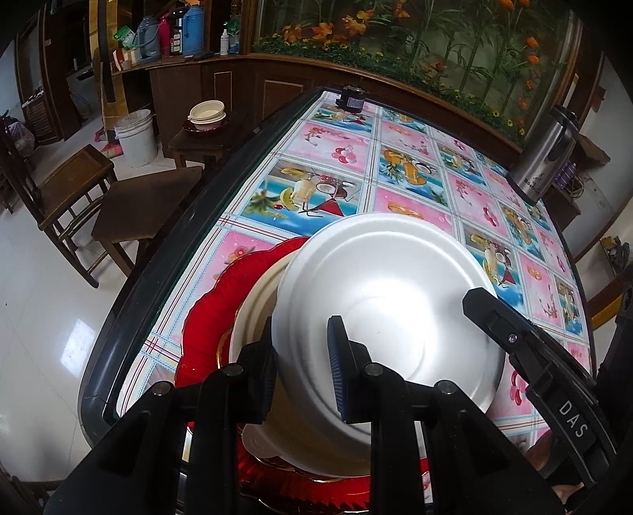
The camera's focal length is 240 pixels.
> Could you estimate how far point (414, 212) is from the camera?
11.9 inches
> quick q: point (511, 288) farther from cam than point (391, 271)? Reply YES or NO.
YES
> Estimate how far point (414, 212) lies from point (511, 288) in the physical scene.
7.5 inches
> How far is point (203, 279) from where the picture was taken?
8.1 inches
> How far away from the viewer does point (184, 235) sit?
9.1 inches
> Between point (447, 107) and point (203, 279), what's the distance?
53.4 inches
